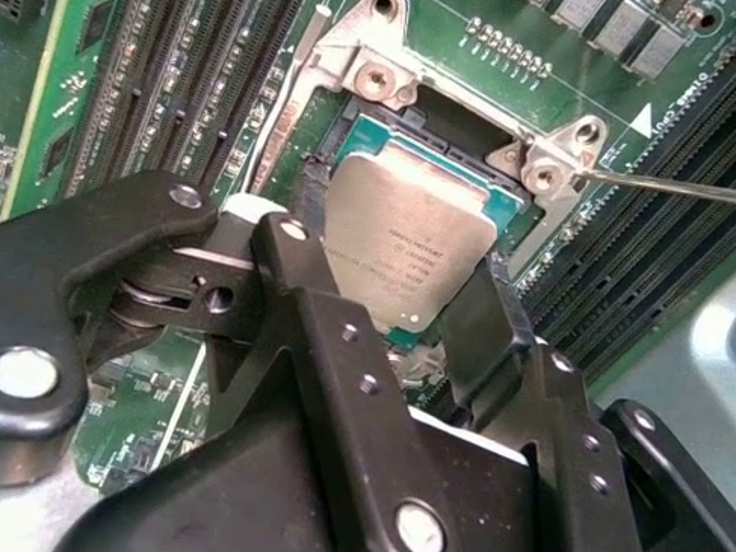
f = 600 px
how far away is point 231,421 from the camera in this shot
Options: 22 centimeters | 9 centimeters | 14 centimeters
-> 9 centimeters
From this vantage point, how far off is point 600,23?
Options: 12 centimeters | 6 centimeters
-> 12 centimeters
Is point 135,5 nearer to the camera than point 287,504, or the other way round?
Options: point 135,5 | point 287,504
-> point 287,504
